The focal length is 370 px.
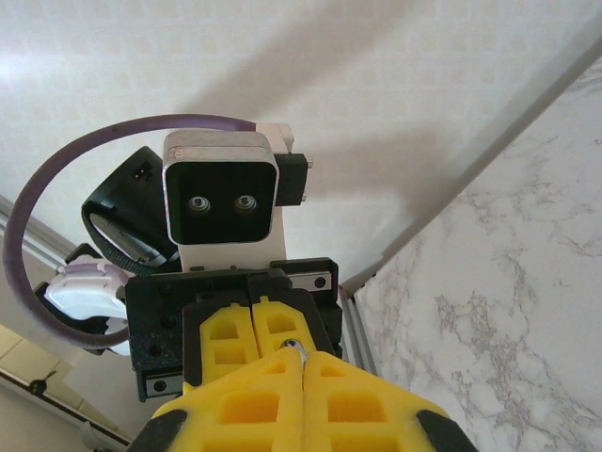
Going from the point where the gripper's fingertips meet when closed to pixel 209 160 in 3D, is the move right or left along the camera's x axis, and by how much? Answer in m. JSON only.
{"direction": "left", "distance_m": 0.033}

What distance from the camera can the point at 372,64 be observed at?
60.0 centimetres

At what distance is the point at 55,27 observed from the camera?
558 mm

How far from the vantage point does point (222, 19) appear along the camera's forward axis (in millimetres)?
566

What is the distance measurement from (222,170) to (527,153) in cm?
53.5

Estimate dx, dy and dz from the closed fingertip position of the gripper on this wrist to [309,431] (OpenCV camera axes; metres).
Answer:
(0.001, -0.004, -0.035)

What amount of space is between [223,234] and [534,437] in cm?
29.5

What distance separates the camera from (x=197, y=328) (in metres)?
0.14

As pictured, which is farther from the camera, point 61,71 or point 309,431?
point 61,71

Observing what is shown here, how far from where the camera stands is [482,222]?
506 millimetres

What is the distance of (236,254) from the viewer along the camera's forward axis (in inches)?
6.86

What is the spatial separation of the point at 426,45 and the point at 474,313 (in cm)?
43.1

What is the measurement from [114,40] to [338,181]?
424 mm

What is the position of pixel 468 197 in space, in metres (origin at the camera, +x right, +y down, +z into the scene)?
(0.261, -0.049, 0.573)

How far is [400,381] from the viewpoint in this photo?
0.43 meters

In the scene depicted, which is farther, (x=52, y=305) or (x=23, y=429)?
(x=23, y=429)

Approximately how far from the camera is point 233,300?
0.490ft

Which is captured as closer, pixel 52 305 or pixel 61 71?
pixel 52 305

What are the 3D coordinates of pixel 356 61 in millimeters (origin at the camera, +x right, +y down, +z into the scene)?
(90, -271, 598)

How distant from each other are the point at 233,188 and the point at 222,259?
0.151ft

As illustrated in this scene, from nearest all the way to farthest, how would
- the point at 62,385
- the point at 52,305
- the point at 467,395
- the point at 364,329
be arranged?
the point at 467,395
the point at 52,305
the point at 364,329
the point at 62,385

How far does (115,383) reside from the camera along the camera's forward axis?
182.7 cm

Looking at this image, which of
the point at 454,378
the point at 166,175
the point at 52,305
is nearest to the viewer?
the point at 166,175

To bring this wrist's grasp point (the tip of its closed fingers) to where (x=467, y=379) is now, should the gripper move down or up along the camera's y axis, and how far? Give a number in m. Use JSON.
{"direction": "down", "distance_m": 0.113}

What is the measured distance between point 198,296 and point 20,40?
2.113 feet

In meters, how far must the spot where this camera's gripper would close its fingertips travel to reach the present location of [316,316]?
0.05

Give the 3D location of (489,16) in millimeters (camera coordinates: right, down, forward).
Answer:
(301, -338, 584)
